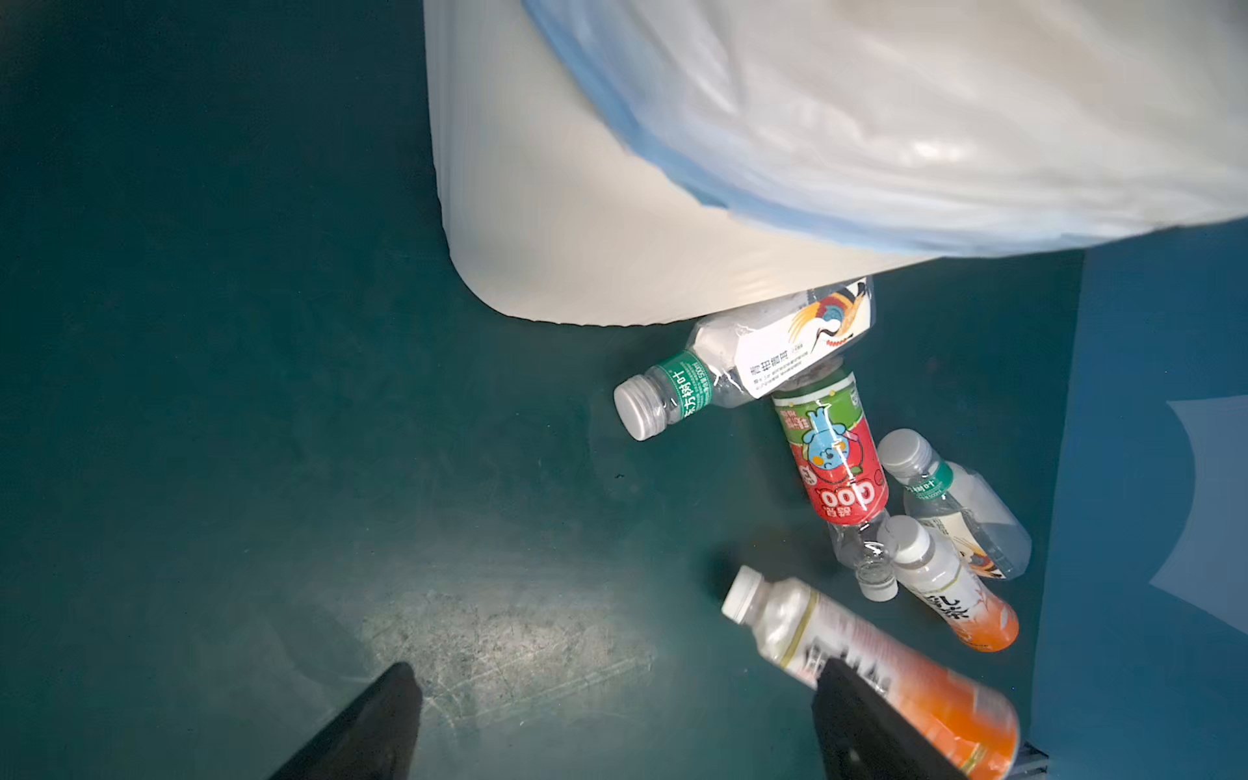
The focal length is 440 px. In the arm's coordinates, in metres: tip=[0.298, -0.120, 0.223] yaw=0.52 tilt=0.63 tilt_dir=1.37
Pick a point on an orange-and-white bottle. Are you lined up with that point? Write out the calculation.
Orange-and-white bottle: at (929, 567)
Where the gripper would land if lowered vertically: (480, 489)
Offset right in the image ~ 0.387 m
Offset up in the image ~ -0.089 m
Image right, in the arm's axes = (cos(yaw), sin(yaw)) = (cos(0.52), sin(0.52)) = (0.868, 0.497)
Image up, in the arm's axes = (-sin(yaw), cos(yaw)) = (-0.497, 0.868)
Move = offset right * image right + offset up * image up = 0.387 * (0.868, 0.497) + (-0.089) * (-0.497, 0.868) = (0.380, 0.115) m
New position = tip + move = (0.298, -0.120) + (0.380, 0.115) = (0.678, -0.005) m
Distance to move = sqrt(0.380**2 + 0.115**2) = 0.397 m
Lined up (within 0.02 m)? 0.397 >= 0.02, so no
